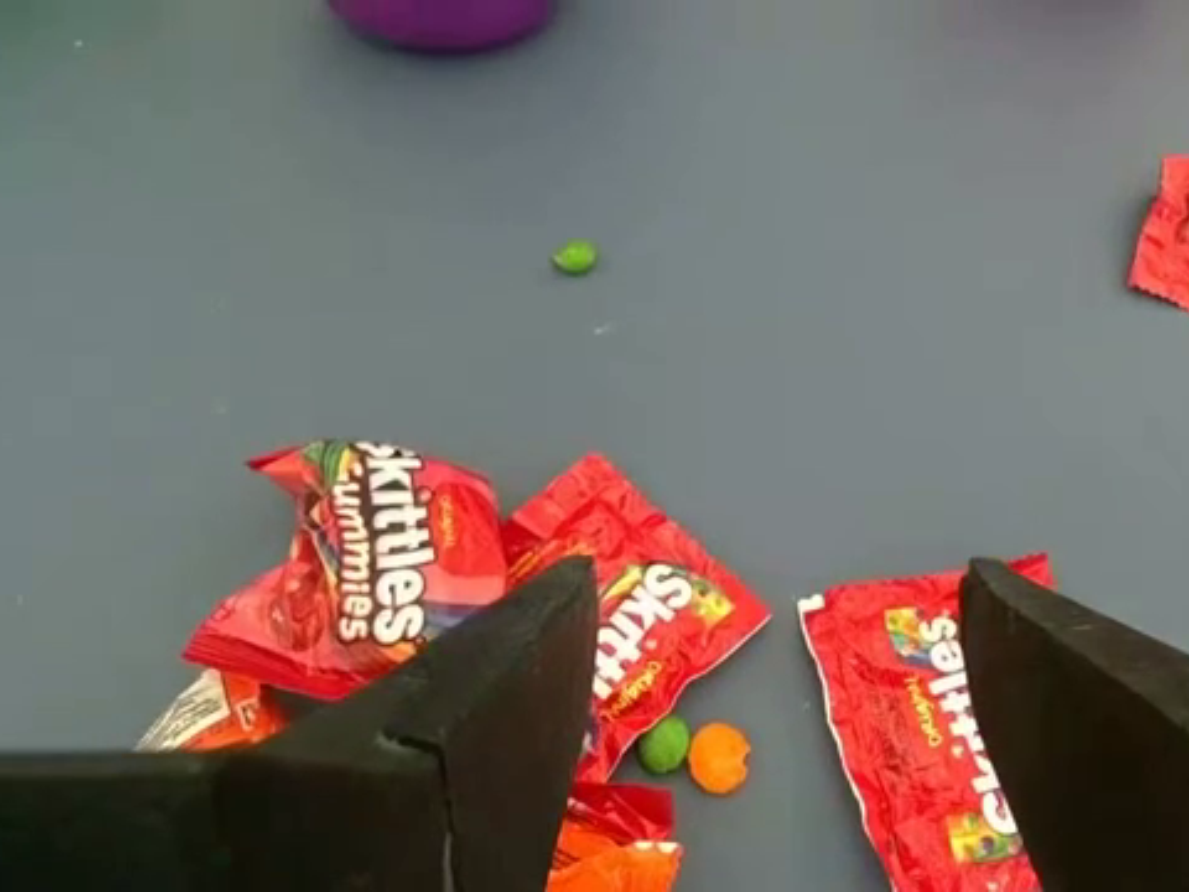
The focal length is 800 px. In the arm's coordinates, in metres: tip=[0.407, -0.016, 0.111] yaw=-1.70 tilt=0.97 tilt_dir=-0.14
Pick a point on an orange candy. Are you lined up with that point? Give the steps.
Orange candy: pixel (719, 747)
Going straight down, the gripper lands at: (748, 778)
Error right in the picture ~ -0.007 m
Error up in the picture ~ 0.006 m
Picture right, in the arm's axes = (cos(yaw), sin(yaw)) = (cos(-1.70), sin(-1.70)) = (-0.129, -0.992)
Picture up, in the arm's axes = (-sin(yaw), cos(yaw)) = (0.992, -0.129)
Move = error right * picture right + error up * picture up = -0.007 * (-0.129, -0.992) + 0.006 * (0.992, -0.129) = (0.007, 0.006) m
New position = tip + move = (0.407, -0.016) + (0.007, 0.006) = (0.414, -0.010) m
Length of the move = sqrt(0.007**2 + 0.006**2) = 0.009 m
Lined up (within 0.02 m)? 0.009 < 0.02, so yes
